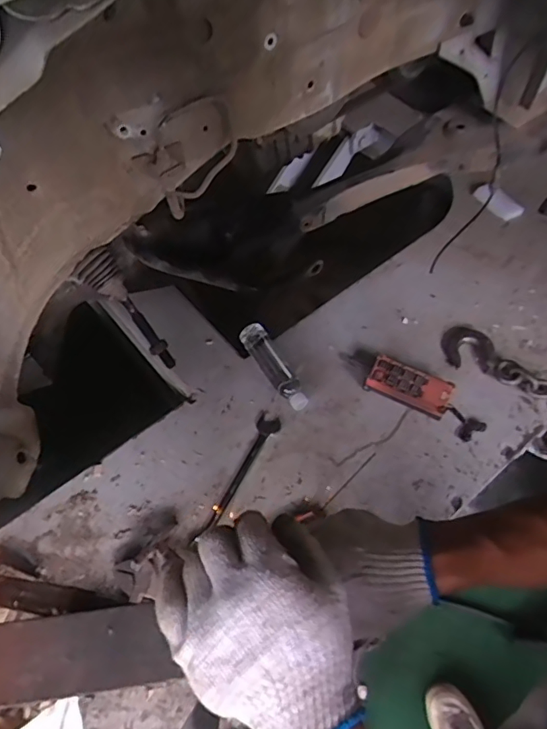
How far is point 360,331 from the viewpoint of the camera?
3.826 feet

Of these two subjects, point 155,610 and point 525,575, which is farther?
point 525,575

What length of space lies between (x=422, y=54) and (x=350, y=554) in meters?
0.685

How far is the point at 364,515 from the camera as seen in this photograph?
1.446 feet

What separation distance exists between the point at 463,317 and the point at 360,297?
0.232 m

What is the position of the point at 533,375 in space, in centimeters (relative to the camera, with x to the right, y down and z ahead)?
(53.5, 2.3, 106.7)

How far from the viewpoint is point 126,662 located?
333mm

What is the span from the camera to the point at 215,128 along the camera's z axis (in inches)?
21.89

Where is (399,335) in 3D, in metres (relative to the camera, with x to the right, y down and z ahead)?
(0.282, -0.066, 1.157)

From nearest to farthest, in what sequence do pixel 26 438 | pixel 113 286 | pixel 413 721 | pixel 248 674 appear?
pixel 248 674, pixel 26 438, pixel 113 286, pixel 413 721

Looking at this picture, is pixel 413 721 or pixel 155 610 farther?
pixel 413 721

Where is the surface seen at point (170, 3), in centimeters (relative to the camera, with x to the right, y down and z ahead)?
(-8.8, -30.9, 44.3)

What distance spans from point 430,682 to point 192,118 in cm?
131.8

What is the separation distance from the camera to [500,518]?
411 mm

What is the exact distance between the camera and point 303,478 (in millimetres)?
975

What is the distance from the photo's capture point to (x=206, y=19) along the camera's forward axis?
468 millimetres

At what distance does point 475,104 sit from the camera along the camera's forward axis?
838 millimetres

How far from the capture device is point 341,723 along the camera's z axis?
0.958 feet

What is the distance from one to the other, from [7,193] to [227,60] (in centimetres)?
24.8

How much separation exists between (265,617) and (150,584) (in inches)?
24.77

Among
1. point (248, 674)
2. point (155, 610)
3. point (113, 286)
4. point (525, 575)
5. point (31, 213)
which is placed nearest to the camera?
point (248, 674)

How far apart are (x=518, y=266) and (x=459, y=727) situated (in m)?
1.084

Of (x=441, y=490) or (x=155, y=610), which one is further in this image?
(x=441, y=490)
